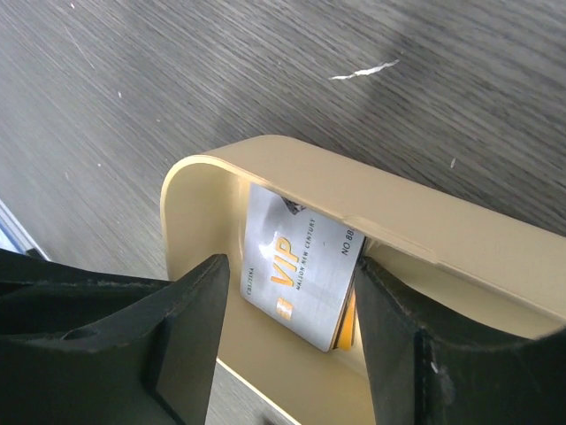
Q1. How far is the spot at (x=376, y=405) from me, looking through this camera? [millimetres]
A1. 109

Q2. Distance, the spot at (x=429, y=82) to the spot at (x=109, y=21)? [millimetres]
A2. 176

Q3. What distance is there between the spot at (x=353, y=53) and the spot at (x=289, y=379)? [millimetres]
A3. 133

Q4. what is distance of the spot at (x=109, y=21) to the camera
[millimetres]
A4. 206

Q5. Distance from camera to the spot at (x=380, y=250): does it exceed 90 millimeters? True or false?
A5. true

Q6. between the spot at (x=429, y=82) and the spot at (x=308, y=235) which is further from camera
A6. spot at (x=308, y=235)

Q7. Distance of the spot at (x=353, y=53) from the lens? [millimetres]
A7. 125

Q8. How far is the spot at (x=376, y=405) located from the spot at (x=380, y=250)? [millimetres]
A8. 52

